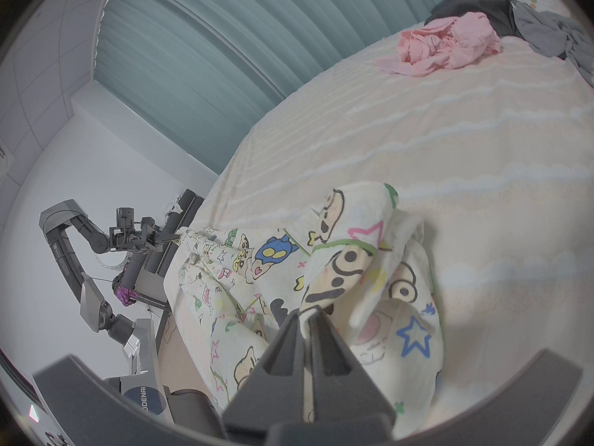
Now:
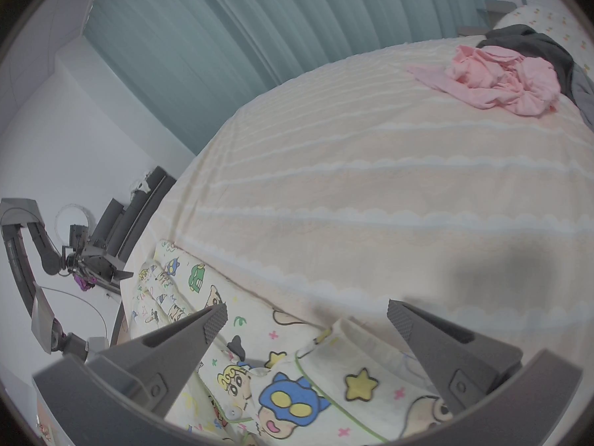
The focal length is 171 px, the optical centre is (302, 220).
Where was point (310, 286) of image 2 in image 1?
[300, 210]
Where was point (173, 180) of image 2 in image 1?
[202, 198]
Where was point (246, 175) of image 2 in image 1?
[263, 170]
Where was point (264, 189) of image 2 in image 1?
[275, 173]
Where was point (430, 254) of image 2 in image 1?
[366, 170]
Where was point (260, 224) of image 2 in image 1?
[273, 193]
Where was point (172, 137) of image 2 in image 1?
[197, 161]
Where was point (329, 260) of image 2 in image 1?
[311, 193]
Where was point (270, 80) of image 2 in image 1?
[274, 95]
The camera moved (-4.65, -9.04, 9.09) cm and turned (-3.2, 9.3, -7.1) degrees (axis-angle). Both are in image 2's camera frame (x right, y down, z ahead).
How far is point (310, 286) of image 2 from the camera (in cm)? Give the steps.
Same point in image 1: (300, 210)
Lens distortion: small
With the camera's turn undone = (300, 210) rotated by (3.2, -9.3, 7.1) degrees = (274, 198)
Parallax in y = 198 - 286 = -88 px
Pixels from centre = 198 - 220 = -22 px
Depth = (focal length · move down - pixels from centre · move ahead) / parallax = (171 · (-9.04) - (-22) · 9.09) / (-88) = (-1545.84 - (-199.98)) / (-88) = -1345.86 / (-88) = 15.3 cm
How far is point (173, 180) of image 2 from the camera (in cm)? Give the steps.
Same point in image 1: (202, 198)
Lens distortion: too large to triangulate
Estimated depth ≈ 183.9 cm
